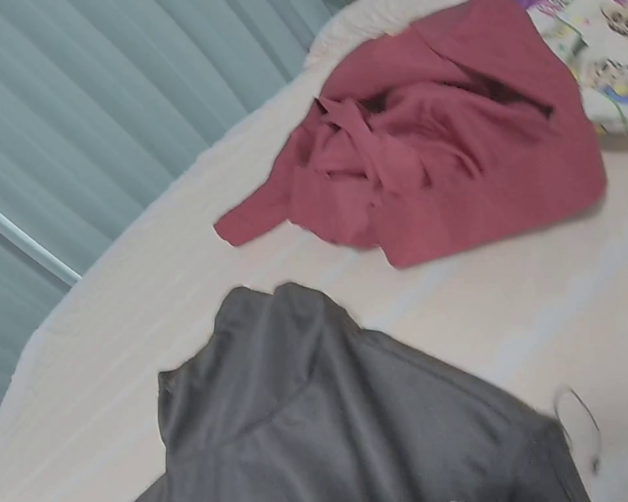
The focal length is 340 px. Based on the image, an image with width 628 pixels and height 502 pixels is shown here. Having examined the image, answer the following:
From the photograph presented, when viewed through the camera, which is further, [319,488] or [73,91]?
[73,91]

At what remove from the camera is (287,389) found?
0.20m

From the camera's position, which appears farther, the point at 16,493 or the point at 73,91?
the point at 73,91

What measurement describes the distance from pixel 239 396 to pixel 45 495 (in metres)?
0.37

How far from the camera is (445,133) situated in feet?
0.88

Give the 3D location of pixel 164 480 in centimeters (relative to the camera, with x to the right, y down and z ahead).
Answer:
(-11.4, 16.9, 20.2)

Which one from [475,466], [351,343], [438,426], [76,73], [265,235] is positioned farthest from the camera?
[76,73]

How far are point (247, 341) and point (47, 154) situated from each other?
1.43 meters

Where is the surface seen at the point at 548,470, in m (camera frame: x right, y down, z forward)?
(0.101, 0.083, 0.106)

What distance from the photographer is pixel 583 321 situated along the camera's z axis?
0.15m

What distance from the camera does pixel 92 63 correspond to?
3.626 ft

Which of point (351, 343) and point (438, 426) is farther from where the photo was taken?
point (351, 343)

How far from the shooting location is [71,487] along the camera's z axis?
0.27 m

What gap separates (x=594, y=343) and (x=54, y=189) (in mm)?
1641

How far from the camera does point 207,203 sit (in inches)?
25.57

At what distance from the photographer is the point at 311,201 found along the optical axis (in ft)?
1.05

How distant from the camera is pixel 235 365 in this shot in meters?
0.25

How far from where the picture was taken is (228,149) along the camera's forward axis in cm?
89.9

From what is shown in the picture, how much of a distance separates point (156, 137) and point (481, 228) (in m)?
1.39

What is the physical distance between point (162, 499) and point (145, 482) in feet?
0.15

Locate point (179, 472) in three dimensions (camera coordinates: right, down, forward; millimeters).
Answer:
(-98, 158, 199)

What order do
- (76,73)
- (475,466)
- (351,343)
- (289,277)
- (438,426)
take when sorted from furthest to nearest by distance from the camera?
(76,73) > (289,277) > (351,343) > (438,426) > (475,466)

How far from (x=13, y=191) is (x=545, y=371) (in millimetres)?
1711
